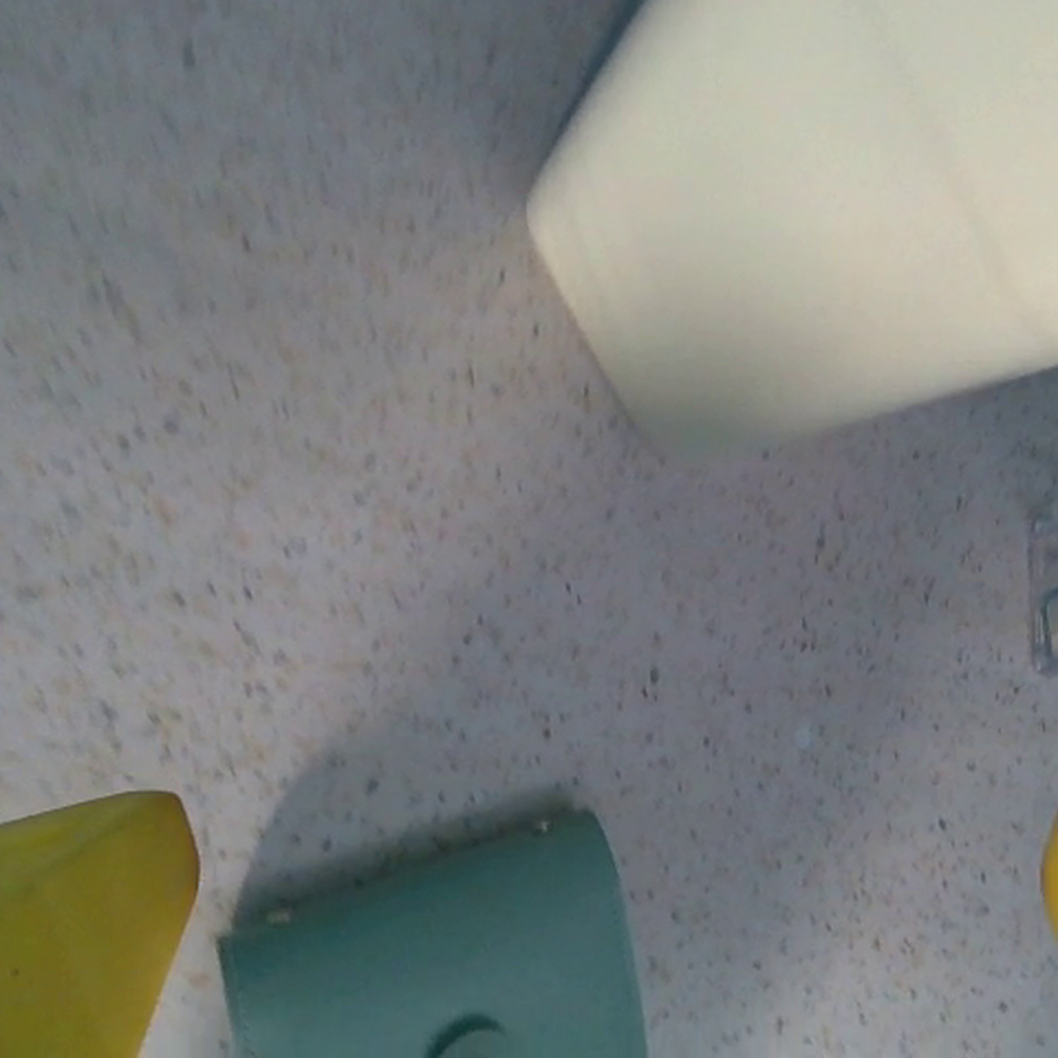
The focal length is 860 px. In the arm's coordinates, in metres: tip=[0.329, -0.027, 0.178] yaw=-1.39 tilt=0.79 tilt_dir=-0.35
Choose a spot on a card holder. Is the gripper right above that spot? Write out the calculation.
Card holder: at (439, 951)
Where the gripper would land: (353, 750)
Offset right in the image ≈ 0.021 m
Offset up in the image ≈ -0.050 m
Image right, in the arm's axes = (cos(yaw), sin(yaw)) = (cos(-1.39), sin(-1.39)) = (0.180, -0.984)
Image up, in the arm's axes = (-sin(yaw), cos(yaw)) = (0.984, 0.180)
Move = offset right × image right + offset up × image up = 0.021 × (0.180, -0.984) + (-0.050) × (0.984, 0.180) = (-0.045, -0.030) m
Goal = tip + move = (0.329, -0.027) + (-0.045, -0.030) = (0.284, -0.057) m
Distance to move = √((-0.045)² + (-0.030)²) = 0.054 m
Lined up (within 0.02 m)? 0.054 ≥ 0.02, so no
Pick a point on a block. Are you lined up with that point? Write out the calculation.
Block: at (915, 199)
Where the gripper would land: (353, 750)
Offset right in the image ≈ 0.072 m
Offset up in the image ≈ 0.107 m
Image right, in the arm's axes = (cos(yaw), sin(yaw)) = (cos(-1.39), sin(-1.39)) = (0.180, -0.984)
Image up, in the arm's axes = (-sin(yaw), cos(yaw)) = (0.984, 0.180)
Move = offset right × image right + offset up × image up = 0.072 × (0.180, -0.984) + 0.107 × (0.984, 0.180) = (0.118, -0.052) m
Goal = tip + move = (0.329, -0.027) + (0.118, -0.052) = (0.447, -0.079) m
Distance to move = √(0.118² + (-0.052)²) = 0.129 m
Lined up (within 0.02 m)? 0.129 ≥ 0.02, so no
